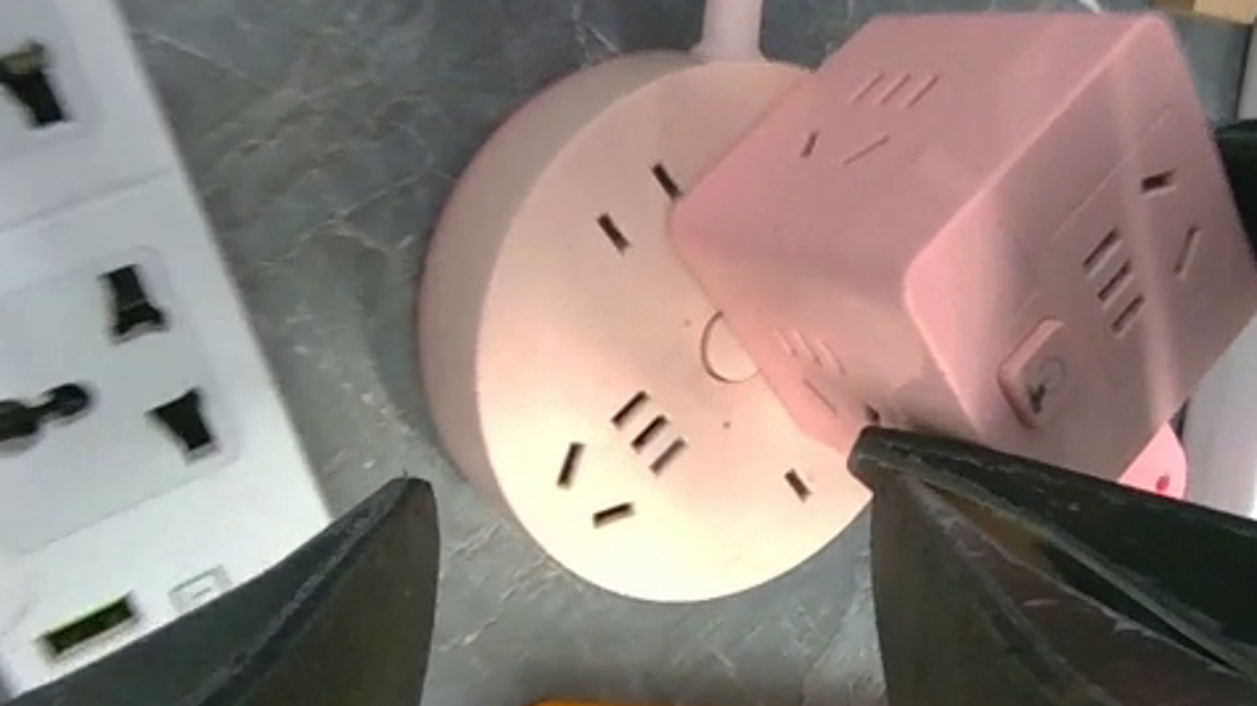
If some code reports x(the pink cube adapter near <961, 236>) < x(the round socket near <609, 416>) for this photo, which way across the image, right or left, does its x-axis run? left
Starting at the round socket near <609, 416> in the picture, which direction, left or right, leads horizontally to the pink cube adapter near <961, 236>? right
